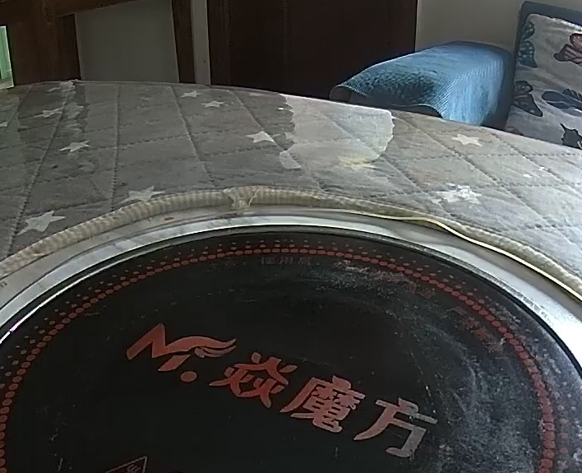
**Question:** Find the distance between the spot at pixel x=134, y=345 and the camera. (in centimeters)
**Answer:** Around 22.5 centimeters.

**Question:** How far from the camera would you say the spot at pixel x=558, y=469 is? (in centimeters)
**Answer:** Around 16.5 centimeters.

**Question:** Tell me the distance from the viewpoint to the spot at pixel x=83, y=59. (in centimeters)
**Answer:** Around 277.9 centimeters.

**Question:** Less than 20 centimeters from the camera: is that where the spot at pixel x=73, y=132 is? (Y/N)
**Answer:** N.

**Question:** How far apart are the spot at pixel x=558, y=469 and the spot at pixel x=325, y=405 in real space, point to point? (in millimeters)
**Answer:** Around 78 millimeters.

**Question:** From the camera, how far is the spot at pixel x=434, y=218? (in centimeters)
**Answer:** Around 31.4 centimeters.

